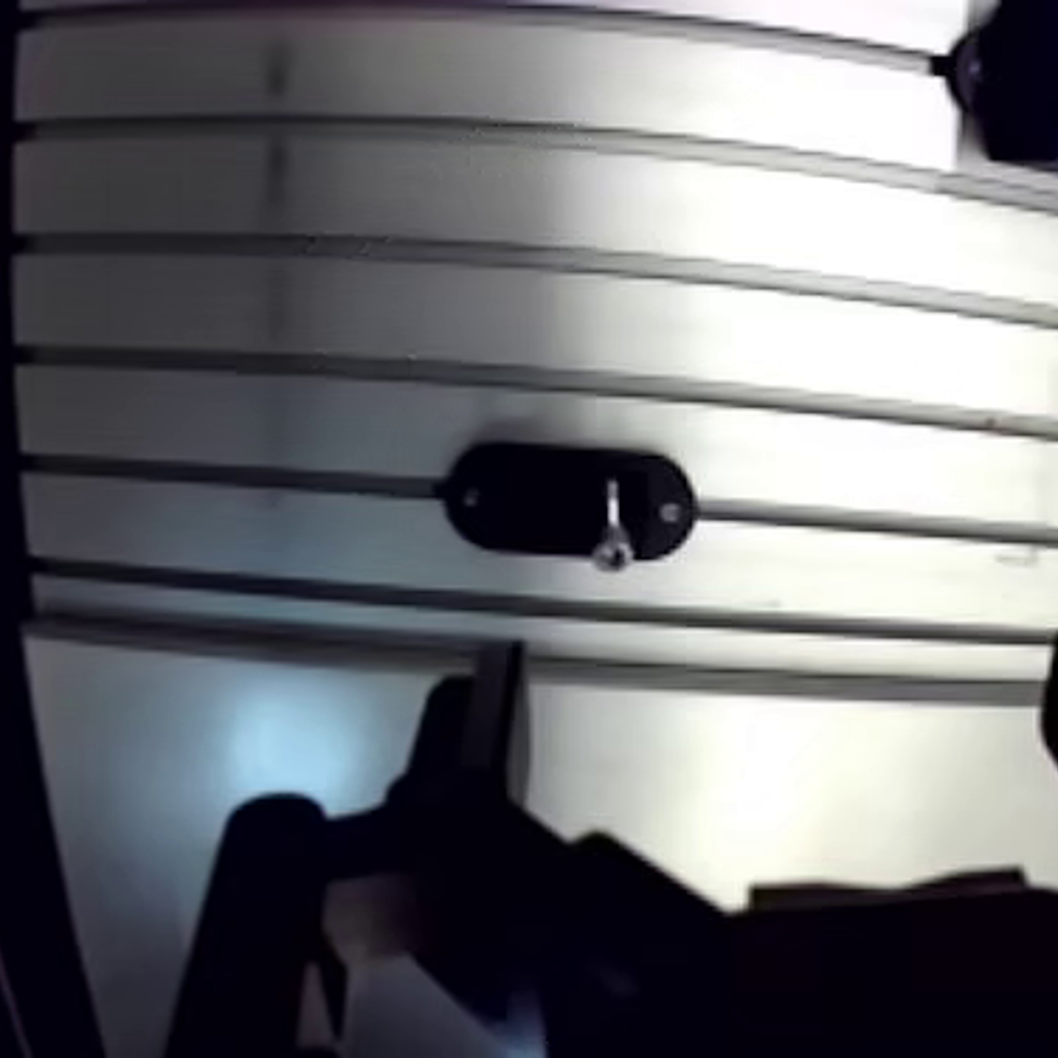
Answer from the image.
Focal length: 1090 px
Can I get the width of the low black oval holder?
=> 4.5 centimetres
Looking at this photo, what's the depth of the slotted aluminium tabletop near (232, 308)?
=> 42.5 centimetres
Between the small bright bolt near (612, 527) and the low black oval holder near (530, 499), how far is it?
=> 4.6 centimetres
From the image, estimate how long the low black oval holder really is.
=> 11.0 centimetres
